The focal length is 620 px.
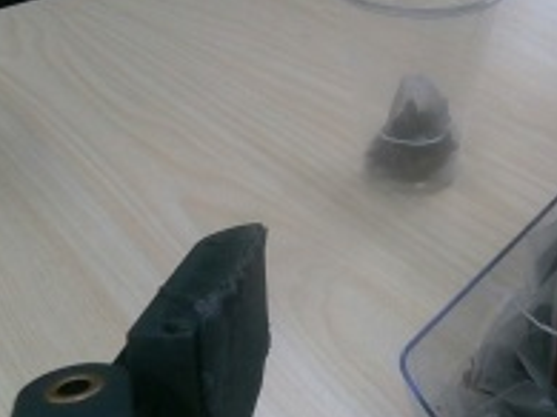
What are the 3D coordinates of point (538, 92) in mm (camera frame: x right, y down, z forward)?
(153, -68, 349)

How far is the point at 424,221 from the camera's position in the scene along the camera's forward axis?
0.900ft

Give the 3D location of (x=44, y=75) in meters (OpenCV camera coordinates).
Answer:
(-0.141, -0.081, 0.405)

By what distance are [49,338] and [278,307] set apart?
0.086m

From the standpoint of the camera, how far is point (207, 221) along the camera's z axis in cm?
28.8

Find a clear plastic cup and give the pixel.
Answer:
[418, 67]

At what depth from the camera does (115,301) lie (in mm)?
257

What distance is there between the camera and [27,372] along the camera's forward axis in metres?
0.233

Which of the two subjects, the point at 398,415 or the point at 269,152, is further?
the point at 269,152

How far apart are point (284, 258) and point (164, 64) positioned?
194 mm

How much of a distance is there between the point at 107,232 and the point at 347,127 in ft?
0.443

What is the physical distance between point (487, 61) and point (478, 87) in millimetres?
34

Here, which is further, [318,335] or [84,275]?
[84,275]

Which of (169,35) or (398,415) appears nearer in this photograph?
(398,415)

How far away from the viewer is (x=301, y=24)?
1.437 ft

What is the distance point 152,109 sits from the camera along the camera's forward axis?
1.198 ft

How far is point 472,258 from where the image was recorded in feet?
0.835

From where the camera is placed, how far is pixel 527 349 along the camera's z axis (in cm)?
15.6
